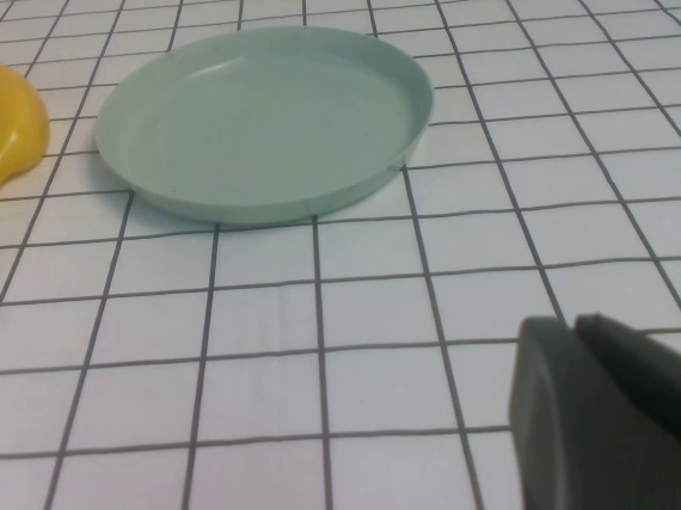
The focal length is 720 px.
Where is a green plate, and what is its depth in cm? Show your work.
Position in the image: (263, 122)
Endpoints: (97, 126), (425, 126)
Apparent size = 425 − 97 = 328 px
Real size ≈ 18.1 cm
Distance from the camera = focal length × real size / apparent size = 720 × 18.1 / 328 = 39.7 cm
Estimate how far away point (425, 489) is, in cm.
23.8
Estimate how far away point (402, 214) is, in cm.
35.0
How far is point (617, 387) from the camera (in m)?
0.09
